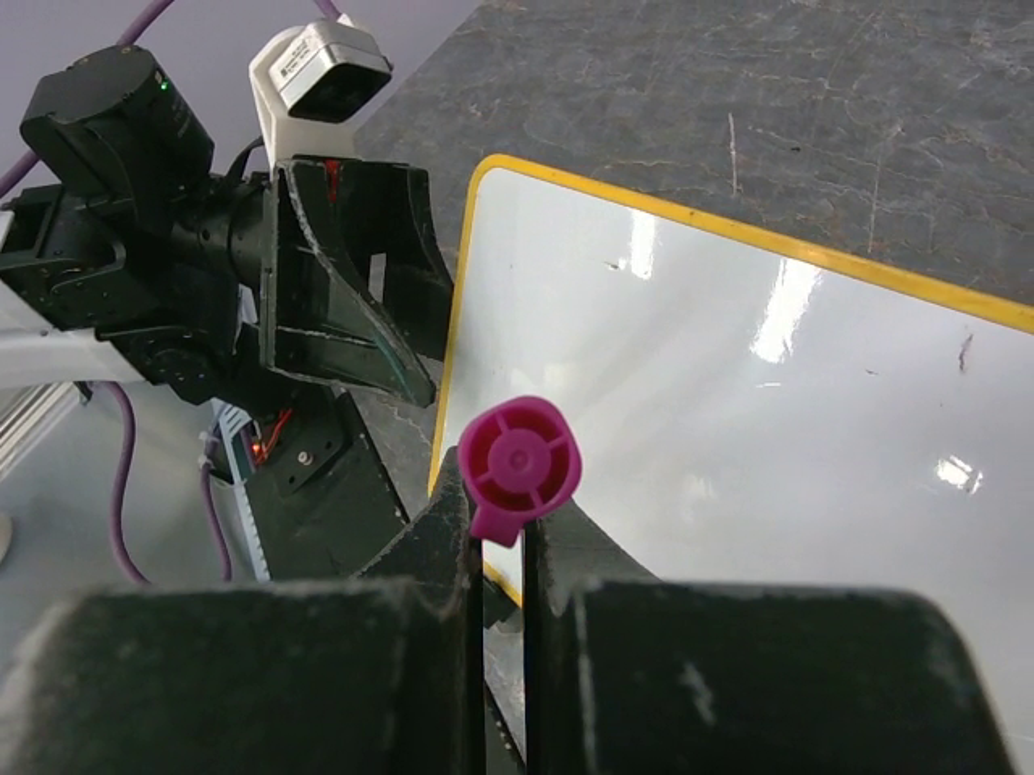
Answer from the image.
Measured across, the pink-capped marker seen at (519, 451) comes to 1.7 cm.
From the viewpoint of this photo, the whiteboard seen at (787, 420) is 20.5 cm away.
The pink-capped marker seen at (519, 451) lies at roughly 9.4 cm from the camera.
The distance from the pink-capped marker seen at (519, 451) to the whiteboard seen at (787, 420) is 14.1 cm.
